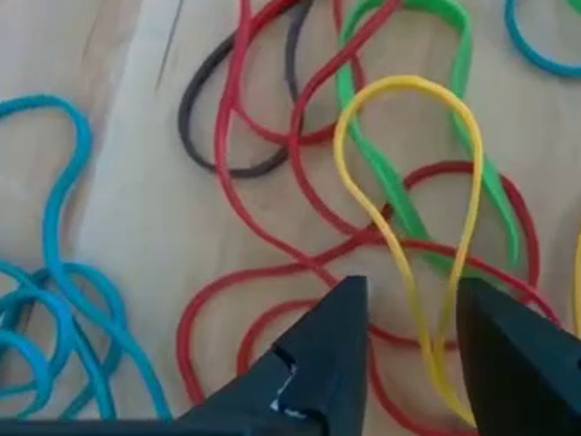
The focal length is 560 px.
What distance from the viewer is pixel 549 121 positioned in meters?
0.120

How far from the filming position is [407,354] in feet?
0.390

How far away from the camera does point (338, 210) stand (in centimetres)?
13.0

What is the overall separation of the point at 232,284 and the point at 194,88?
0.051 m

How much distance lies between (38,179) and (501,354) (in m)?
0.124

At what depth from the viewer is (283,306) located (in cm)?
12.8

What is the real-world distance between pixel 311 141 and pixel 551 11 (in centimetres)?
6.5

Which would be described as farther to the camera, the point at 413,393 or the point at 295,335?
the point at 413,393

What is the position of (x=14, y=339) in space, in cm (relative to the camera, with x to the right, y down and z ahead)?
(-5.9, 2.6, 13.0)

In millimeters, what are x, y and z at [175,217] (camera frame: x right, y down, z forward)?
(-27, 0, 140)

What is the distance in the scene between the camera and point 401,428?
0.383 feet

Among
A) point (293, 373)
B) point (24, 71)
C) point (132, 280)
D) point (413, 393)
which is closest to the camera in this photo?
point (293, 373)

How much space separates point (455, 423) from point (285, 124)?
0.078 m

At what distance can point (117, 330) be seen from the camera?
135 mm

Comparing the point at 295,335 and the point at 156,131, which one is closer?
the point at 295,335

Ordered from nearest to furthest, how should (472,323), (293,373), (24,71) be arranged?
(293,373) < (472,323) < (24,71)

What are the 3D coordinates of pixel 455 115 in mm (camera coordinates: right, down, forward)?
(38, -23, 124)

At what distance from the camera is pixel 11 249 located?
0.151 meters

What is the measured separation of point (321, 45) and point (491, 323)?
85mm

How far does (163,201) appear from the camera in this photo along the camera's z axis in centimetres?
14.2

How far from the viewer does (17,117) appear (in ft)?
0.521

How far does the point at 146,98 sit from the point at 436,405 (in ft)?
0.338

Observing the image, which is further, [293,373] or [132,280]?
[132,280]
